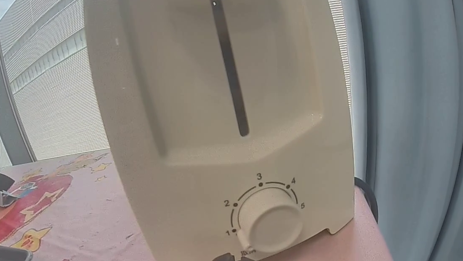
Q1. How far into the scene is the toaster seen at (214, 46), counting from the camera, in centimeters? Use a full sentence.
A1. The camera is separated from the toaster seen at (214, 46) by 8.0cm.

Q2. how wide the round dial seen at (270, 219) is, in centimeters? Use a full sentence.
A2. The true width of the round dial seen at (270, 219) is 3.0cm.

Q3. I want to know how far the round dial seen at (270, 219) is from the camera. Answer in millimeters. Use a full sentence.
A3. In this image, the depth of the round dial seen at (270, 219) is roughly 92mm.

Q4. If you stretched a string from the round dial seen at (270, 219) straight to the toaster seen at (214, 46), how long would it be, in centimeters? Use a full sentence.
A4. In the real scene, the round dial seen at (270, 219) and the toaster seen at (214, 46) are separated by 7.6cm, point to point.

